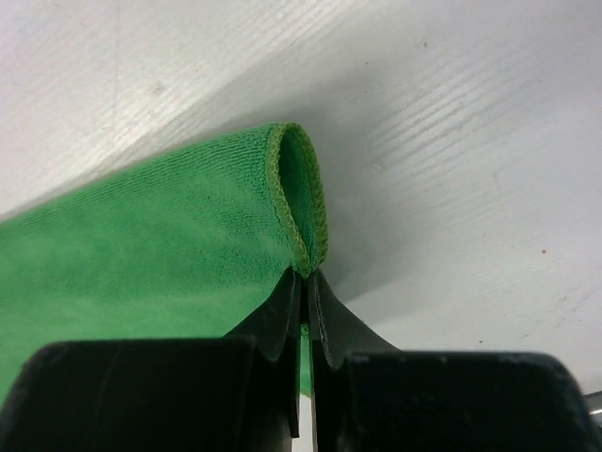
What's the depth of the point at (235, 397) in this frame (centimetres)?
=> 3.4cm, roughly.
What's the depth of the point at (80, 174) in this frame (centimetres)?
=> 20.3cm, roughly.
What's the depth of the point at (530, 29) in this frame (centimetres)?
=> 14.8cm, roughly.
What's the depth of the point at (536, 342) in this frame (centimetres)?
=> 22.5cm, roughly.
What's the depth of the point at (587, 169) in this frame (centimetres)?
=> 17.1cm, roughly.
